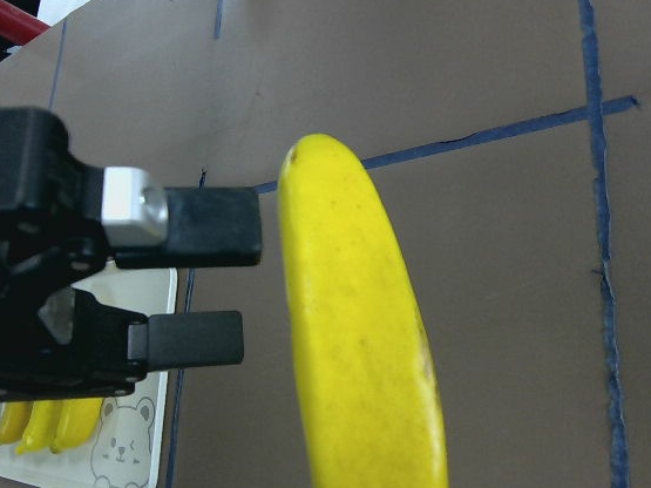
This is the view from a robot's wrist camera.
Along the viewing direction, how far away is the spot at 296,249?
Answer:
Around 5.1 in.
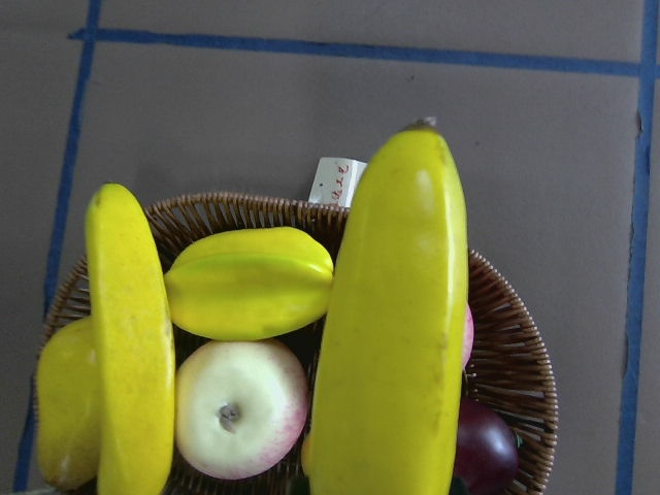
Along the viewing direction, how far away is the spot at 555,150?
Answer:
Around 12.8 in.
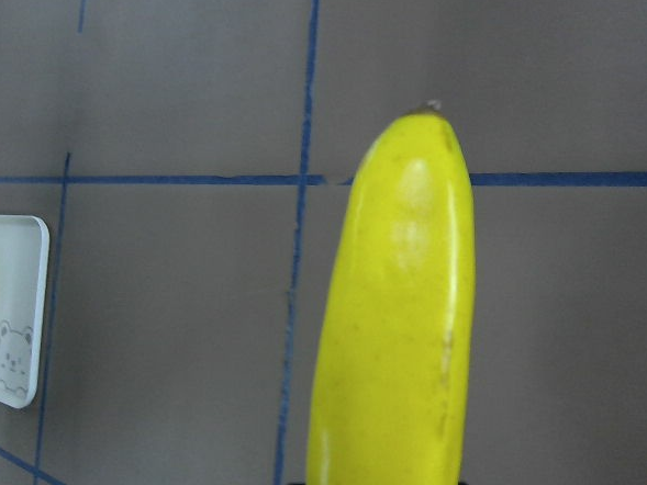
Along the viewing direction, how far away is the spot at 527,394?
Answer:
Around 14.5 in.
